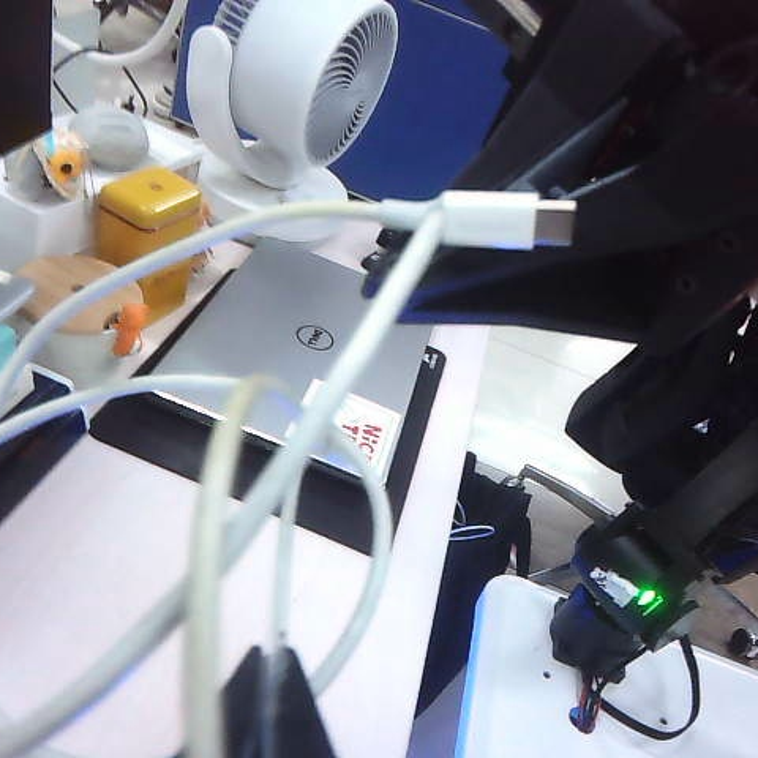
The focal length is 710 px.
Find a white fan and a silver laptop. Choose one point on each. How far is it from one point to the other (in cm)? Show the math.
White fan: pixel (288, 71), depth ≈ 70.5 cm
Silver laptop: pixel (285, 316), depth ≈ 74.9 cm
Offset across the image ≈ 23.6 cm
Depth offset = 74.9 − 70.5 = 4.4 cm
Straight-line distance = √(offset across the image² + depth offset²) = √(23.6² + 4.4²) = 24.0 cm
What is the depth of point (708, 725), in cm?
54.5
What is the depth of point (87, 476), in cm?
56.7
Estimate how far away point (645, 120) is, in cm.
16.1
